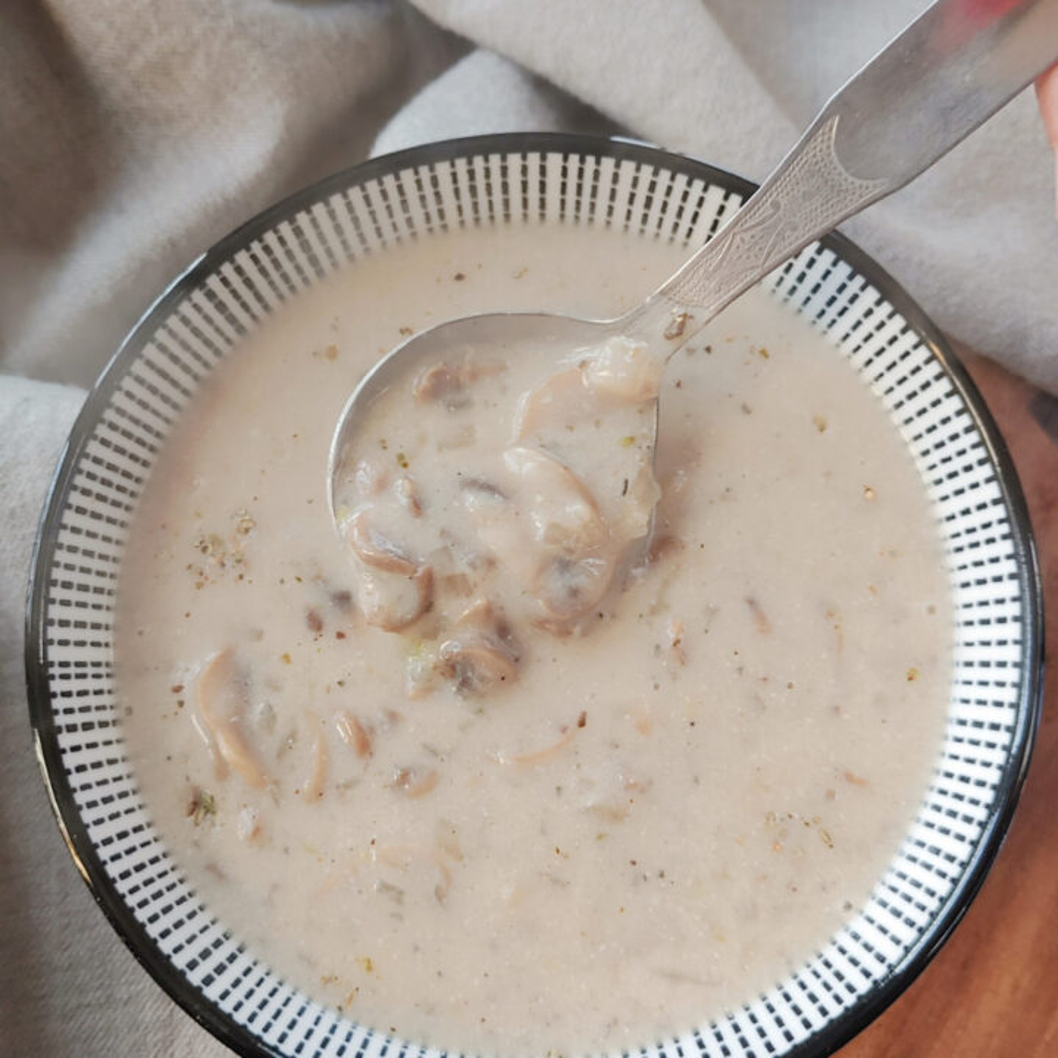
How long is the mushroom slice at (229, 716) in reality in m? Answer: 0.021
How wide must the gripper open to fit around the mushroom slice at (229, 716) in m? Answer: 0.007
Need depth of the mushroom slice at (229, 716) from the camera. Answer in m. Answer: 0.270
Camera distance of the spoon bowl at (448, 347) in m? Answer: 0.274
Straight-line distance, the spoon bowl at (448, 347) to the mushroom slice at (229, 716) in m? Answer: 0.068
